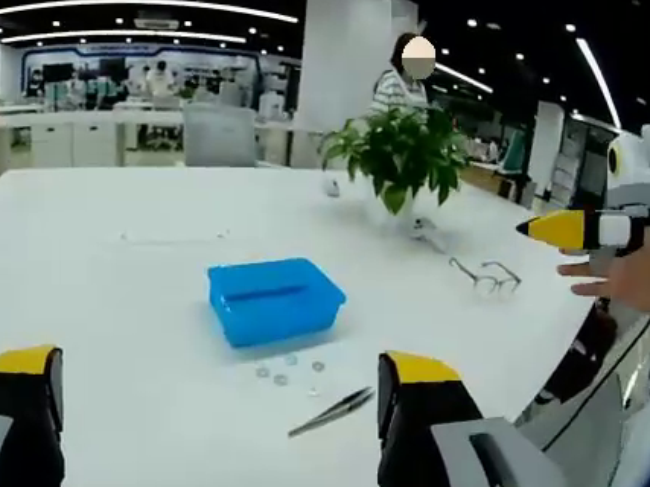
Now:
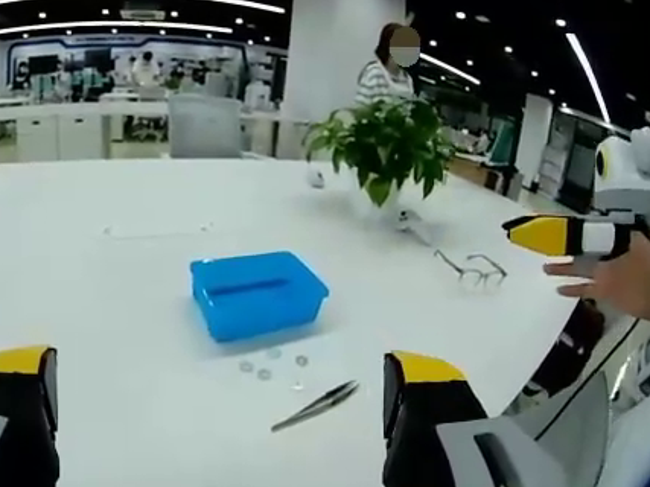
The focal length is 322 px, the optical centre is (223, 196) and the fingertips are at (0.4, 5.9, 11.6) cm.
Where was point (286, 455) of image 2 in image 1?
[302, 460]
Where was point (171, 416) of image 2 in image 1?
[187, 420]
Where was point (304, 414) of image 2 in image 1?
[321, 419]
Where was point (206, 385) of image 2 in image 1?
[222, 390]
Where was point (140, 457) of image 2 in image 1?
[155, 460]
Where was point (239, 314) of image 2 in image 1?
[256, 319]
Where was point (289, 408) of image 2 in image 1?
[306, 414]
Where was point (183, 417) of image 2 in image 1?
[199, 421]
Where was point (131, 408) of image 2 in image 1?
[146, 411]
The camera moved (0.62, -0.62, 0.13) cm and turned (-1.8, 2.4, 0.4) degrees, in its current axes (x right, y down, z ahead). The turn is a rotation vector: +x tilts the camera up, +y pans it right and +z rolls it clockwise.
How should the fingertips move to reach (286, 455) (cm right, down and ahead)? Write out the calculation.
Same point in image 1: (302, 460)
Lens distortion: too large to triangulate
Estimated depth: about 22.9 cm
Right of the camera: about 6.1 cm
Down from the camera: about 24.8 cm
From the fingertips = (right, down, depth) - fingertips = (6.1, 24.8, 22.9) - (0.4, 5.9, 11.6) = (5.7, 18.9, 11.3) cm
If I closed now, would that point be between the fingertips? no
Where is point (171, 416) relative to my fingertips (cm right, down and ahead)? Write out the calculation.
Same point in image 1: (187, 420)
Lens distortion: too large to triangulate
Estimated depth: about 26.8 cm
Right of the camera: about -5.3 cm
Down from the camera: about 22.3 cm
From the fingertips = (right, down, depth) - fingertips = (-5.3, 22.3, 26.8) - (0.4, 5.9, 11.6) = (-5.7, 16.4, 15.2) cm
If I closed now, would that point be between the fingertips? no
